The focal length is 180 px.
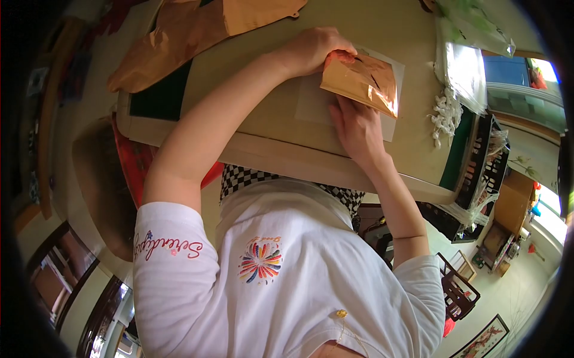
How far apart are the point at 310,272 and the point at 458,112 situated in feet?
1.626

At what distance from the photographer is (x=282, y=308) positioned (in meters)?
0.161

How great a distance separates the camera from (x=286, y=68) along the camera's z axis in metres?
0.209

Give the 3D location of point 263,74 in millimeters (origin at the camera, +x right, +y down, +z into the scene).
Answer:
(-34, -125, 197)

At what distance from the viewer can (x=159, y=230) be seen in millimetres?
138

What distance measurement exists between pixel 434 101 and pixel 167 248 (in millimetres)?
522

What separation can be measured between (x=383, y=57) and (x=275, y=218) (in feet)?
1.165

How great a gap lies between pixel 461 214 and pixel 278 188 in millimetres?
581

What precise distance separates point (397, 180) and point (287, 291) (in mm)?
246

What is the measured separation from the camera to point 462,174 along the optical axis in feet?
1.232

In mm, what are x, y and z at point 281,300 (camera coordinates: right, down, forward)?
(-11, 137, 172)

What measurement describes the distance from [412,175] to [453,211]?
0.939 feet

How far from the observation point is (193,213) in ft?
0.580

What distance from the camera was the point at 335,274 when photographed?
0.723 ft

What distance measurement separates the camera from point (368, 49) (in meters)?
0.256

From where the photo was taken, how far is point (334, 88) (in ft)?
0.724

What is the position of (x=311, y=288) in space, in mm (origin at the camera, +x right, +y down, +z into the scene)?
(24, 139, 200)

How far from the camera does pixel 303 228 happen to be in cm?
29.0
